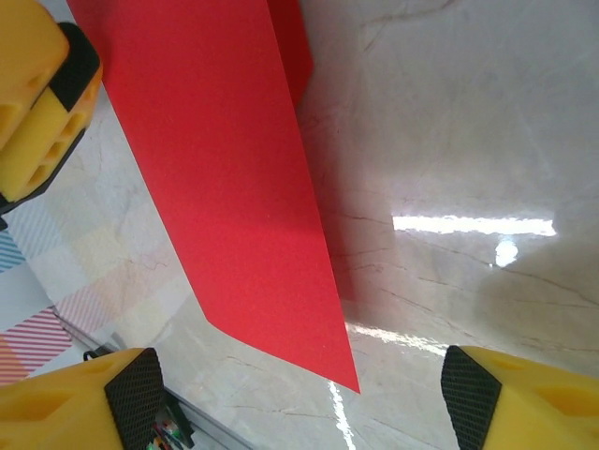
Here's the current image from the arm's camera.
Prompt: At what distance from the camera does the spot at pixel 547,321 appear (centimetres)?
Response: It's about 8.6 cm away.

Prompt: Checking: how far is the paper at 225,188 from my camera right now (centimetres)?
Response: Approximately 12.8 cm.

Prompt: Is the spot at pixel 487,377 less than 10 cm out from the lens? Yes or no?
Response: Yes.

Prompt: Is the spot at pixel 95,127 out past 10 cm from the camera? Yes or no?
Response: Yes.

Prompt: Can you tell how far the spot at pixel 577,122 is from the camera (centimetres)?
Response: Looks like 6.6 cm.

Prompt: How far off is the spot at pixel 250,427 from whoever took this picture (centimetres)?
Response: Looks like 25.8 cm.

